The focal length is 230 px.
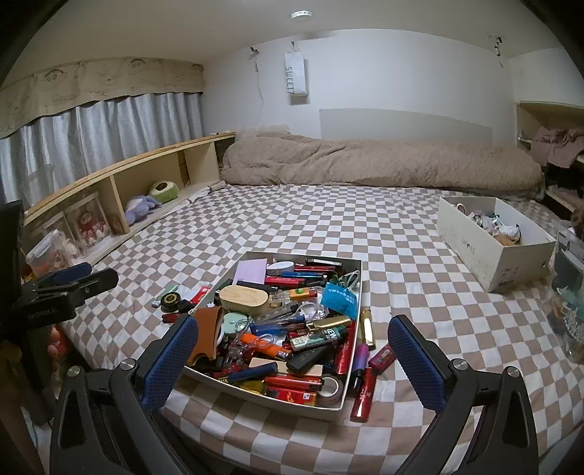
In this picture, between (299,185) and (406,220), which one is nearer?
(406,220)

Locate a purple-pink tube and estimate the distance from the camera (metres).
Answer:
[360, 360], 0.287 metres

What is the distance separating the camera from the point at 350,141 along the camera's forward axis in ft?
3.759

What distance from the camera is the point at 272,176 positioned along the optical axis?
1.159 m

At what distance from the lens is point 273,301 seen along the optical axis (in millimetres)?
374

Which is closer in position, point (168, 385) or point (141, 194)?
point (168, 385)

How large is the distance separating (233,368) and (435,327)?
1.094 feet

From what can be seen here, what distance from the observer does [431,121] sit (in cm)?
100.9

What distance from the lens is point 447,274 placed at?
43.5 centimetres

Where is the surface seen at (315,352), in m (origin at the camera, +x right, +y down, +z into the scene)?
(0.028, 0.132, 0.276)

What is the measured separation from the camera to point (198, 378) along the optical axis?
0.267m

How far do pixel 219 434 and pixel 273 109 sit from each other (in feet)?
5.215

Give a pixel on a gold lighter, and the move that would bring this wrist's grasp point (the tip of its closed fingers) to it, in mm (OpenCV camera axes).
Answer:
(368, 329), offset (120, 91, 211)

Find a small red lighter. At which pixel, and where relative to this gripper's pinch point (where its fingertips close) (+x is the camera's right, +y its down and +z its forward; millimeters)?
(381, 357), offset (126, 117, 154)

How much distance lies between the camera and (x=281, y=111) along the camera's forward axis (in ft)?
4.170

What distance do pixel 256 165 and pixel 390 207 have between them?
0.755 m

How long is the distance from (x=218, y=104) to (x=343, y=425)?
72.02 inches

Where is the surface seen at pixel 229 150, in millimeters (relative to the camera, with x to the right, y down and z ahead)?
(-393, -615, 1236)

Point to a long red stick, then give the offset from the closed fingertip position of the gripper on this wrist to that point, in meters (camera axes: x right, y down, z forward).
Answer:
(362, 396), offset (0.086, 0.149, 0.107)

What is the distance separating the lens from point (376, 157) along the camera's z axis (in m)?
1.027
